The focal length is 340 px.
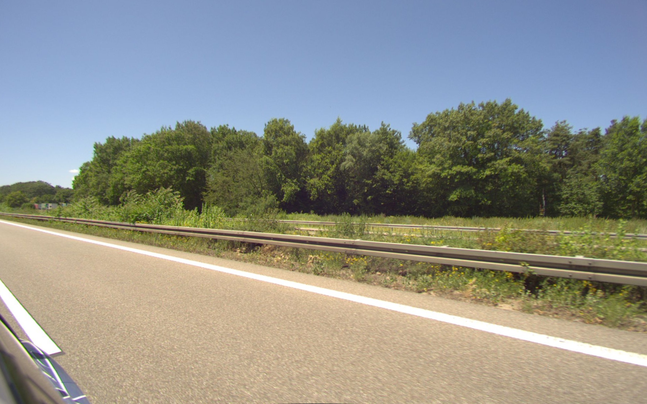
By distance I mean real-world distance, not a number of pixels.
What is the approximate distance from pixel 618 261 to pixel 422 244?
2.82 m

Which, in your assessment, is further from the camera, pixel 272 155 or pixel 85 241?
pixel 272 155

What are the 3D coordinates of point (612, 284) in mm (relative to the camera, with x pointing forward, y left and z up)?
(4465, -3907, -1077)

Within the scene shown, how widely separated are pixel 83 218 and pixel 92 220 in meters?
0.94

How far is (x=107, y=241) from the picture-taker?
46.3 feet

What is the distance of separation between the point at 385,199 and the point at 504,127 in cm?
2063

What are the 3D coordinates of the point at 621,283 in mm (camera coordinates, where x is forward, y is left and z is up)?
(4882, -4402, -1175)

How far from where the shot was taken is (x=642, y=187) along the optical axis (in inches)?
1771

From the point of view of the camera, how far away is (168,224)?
13.1 m

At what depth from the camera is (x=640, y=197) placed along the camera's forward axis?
4859cm

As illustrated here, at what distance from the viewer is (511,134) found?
156 feet

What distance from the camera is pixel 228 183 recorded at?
56.2 metres

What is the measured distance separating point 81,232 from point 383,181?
45.5 metres

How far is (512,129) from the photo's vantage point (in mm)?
48393

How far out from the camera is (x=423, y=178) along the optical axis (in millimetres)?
52829

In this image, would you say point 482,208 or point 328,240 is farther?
point 482,208

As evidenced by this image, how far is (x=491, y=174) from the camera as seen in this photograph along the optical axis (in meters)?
50.1

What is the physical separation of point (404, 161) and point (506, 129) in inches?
603

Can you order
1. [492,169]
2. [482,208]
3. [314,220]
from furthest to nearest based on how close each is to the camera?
1. [482,208]
2. [492,169]
3. [314,220]

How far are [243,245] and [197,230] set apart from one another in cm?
203

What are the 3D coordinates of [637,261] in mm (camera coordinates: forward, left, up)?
(4284, -4062, -756)

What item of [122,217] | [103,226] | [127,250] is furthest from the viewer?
[103,226]

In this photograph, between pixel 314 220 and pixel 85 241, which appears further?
pixel 314 220
